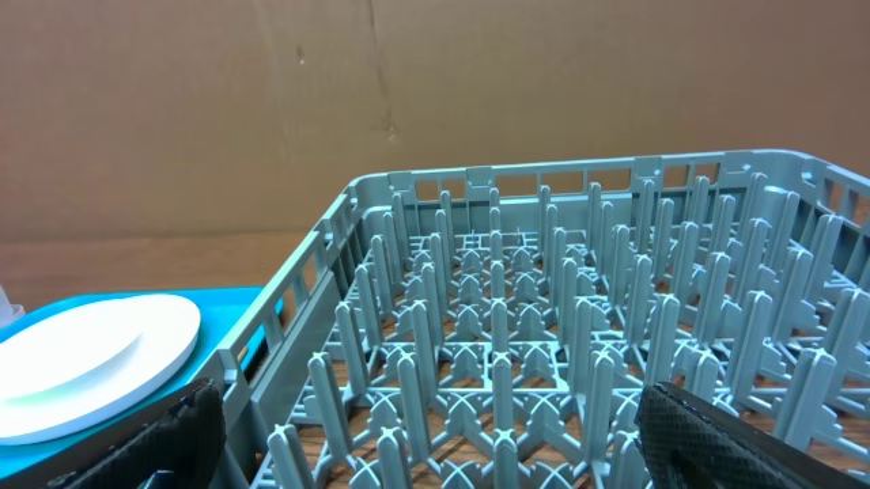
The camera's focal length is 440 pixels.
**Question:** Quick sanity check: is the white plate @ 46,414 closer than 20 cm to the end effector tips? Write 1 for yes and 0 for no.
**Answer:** 0

